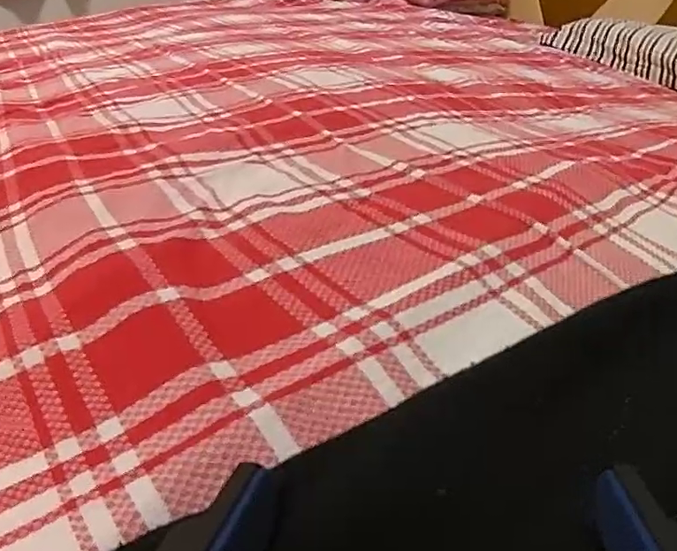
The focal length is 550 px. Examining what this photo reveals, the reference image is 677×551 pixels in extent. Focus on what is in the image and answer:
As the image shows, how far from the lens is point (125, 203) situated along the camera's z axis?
0.784 feet

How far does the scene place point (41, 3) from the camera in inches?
63.04

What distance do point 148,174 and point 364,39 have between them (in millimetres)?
530

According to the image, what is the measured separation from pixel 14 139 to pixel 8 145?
0.47 inches

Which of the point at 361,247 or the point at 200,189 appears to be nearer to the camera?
the point at 361,247

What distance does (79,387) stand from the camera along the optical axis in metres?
0.145

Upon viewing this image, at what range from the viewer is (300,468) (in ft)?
0.394

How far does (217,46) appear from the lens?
0.588 metres

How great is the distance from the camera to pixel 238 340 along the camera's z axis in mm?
164

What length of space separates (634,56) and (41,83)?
0.917 metres

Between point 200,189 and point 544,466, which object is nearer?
point 544,466

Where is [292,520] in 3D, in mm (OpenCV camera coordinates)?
(-11, 52, 109)

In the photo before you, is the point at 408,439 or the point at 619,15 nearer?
the point at 408,439

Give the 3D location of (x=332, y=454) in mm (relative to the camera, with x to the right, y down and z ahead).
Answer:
(-2, 42, 123)

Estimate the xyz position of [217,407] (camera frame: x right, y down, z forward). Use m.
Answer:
(-0.033, 0.035, 0.142)

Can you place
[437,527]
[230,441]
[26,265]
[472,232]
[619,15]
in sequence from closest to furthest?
1. [437,527]
2. [230,441]
3. [26,265]
4. [472,232]
5. [619,15]

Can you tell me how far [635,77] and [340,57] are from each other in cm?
55.7

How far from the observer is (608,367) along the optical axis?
0.151 m

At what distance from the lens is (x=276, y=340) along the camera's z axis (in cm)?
16.5

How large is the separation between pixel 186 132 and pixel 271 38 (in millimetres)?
379

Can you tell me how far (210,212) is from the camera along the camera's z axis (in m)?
0.235

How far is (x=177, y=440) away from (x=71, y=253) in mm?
111

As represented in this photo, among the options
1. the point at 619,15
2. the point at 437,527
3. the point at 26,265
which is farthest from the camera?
the point at 619,15
